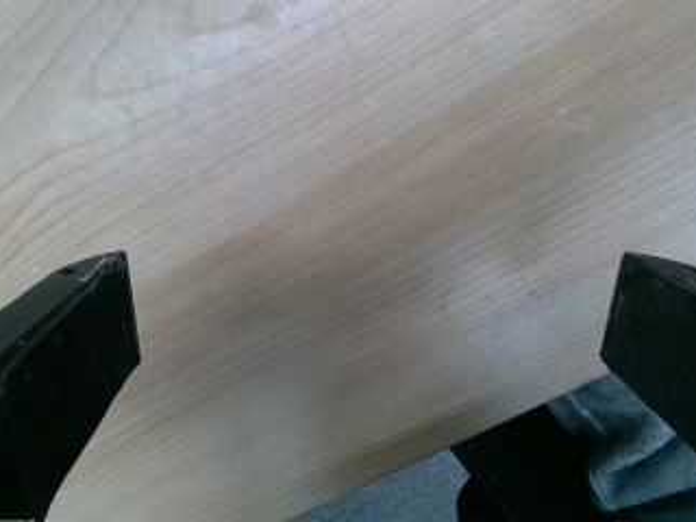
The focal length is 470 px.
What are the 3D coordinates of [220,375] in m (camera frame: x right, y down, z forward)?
(-0.036, 0.032, 0.129)

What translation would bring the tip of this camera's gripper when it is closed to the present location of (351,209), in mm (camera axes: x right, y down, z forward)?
(-2, -15, 5)

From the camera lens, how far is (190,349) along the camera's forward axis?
12.8 cm

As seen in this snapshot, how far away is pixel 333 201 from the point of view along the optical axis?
11.7cm

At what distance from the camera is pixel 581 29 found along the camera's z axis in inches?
4.20

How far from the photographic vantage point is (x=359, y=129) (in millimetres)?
112

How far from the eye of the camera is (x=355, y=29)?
107 millimetres

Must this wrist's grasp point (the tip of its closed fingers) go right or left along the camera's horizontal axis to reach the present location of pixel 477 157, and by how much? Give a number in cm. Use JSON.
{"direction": "right", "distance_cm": 2.7}

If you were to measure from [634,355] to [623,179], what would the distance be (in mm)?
47

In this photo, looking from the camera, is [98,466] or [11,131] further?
[98,466]

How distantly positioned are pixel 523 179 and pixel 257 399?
9.0cm

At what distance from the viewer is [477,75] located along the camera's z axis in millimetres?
109

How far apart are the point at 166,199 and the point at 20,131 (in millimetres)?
40

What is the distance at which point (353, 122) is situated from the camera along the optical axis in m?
0.112

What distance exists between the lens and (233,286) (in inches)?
4.83

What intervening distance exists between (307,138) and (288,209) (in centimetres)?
1.8

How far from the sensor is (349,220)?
118 mm

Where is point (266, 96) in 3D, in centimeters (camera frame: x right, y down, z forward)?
(-1.9, -3.9, 11.1)

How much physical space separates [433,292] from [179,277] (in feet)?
0.218

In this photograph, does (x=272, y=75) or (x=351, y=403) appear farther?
(x=351, y=403)

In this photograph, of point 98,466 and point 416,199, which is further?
point 98,466

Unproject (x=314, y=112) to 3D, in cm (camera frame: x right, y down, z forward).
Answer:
(-0.8, -3.5, 11.1)

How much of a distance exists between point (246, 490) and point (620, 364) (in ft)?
0.351

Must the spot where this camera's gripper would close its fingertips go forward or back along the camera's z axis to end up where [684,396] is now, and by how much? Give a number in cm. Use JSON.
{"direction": "back", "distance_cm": 3.4}

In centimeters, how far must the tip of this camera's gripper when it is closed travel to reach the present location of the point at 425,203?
2.3
